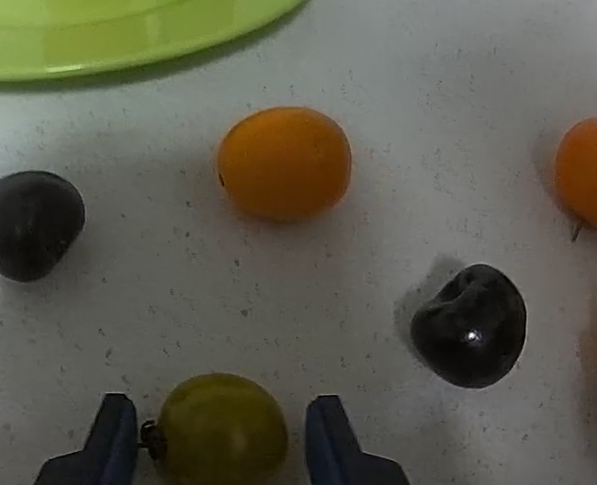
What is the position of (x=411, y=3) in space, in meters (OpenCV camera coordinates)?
(0.055, -0.110, 0.241)

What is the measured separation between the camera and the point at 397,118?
19.5 centimetres

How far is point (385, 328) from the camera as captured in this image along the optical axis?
150 millimetres

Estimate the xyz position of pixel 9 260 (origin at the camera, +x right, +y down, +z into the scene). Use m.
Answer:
(-0.067, 0.004, 0.120)

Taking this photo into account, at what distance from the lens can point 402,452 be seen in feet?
0.438

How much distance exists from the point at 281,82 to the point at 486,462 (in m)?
0.138

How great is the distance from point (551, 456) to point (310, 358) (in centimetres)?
7.6

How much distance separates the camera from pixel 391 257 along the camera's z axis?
0.163 metres

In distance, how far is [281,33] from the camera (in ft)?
0.681

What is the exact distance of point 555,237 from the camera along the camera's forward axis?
0.602 ft

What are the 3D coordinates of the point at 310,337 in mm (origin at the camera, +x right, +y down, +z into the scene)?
(3, 24, 144)

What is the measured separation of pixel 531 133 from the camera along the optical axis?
0.689 feet

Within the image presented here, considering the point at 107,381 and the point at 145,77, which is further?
the point at 145,77

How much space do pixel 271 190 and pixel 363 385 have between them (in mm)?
55

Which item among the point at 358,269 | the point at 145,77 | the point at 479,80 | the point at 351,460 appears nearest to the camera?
the point at 351,460

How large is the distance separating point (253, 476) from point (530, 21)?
26.0 centimetres

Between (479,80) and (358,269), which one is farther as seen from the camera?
(479,80)

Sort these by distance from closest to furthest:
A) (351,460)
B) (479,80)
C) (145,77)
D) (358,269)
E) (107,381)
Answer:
(351,460) → (107,381) → (358,269) → (145,77) → (479,80)

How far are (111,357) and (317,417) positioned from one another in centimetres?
5.4

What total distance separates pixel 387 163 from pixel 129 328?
0.098 m

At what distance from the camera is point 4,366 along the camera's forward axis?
12.1 centimetres

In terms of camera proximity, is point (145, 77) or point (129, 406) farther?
point (145, 77)

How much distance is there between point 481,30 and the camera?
0.243 metres
